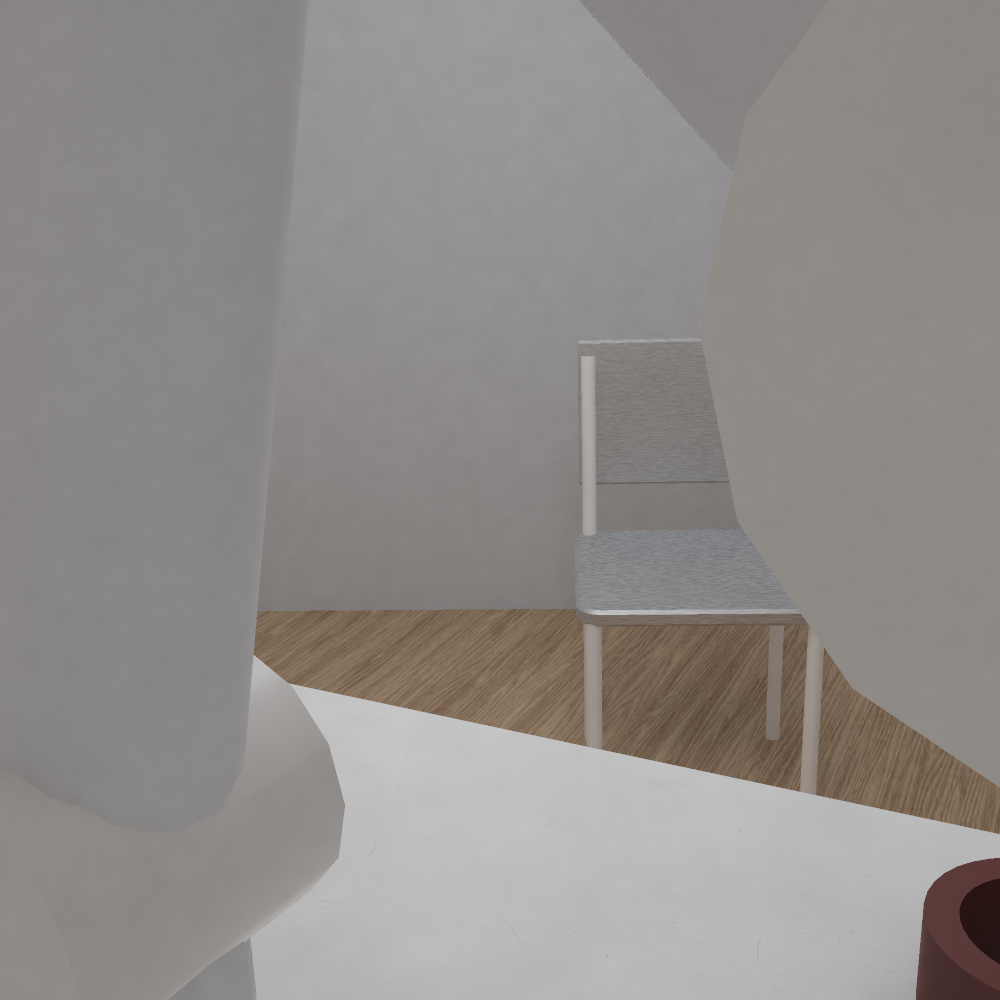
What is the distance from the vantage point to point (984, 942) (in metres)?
0.575

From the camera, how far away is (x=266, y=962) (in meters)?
0.598

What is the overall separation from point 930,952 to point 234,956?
300mm

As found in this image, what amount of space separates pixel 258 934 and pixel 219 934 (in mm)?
236

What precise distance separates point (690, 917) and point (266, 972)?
211mm

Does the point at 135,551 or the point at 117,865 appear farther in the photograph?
the point at 117,865

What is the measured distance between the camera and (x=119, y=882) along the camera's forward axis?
14.21 inches

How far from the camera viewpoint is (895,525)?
13.8cm

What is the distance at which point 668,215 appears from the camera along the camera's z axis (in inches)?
116.01

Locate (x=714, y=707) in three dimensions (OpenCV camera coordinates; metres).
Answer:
(0.475, 0.459, 2.721)

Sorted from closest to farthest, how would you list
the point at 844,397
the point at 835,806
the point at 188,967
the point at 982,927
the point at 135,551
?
the point at 844,397
the point at 135,551
the point at 188,967
the point at 982,927
the point at 835,806

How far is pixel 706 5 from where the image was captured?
0.541ft

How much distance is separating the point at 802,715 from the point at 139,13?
2577mm

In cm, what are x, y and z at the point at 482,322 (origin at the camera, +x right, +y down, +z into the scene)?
(-4.3, -44.1, 305.0)

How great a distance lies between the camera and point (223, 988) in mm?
419

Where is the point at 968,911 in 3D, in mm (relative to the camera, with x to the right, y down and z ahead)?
(214, 188, 561)

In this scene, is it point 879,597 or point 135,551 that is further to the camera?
point 135,551

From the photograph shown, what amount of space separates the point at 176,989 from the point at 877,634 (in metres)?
0.327

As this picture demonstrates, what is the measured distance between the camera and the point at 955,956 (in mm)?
516

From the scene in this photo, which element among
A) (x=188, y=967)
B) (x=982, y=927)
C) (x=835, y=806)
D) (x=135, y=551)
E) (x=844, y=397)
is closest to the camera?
(x=844, y=397)

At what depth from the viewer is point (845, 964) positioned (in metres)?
0.584

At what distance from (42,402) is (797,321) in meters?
0.231

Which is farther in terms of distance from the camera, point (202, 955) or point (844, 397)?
point (202, 955)
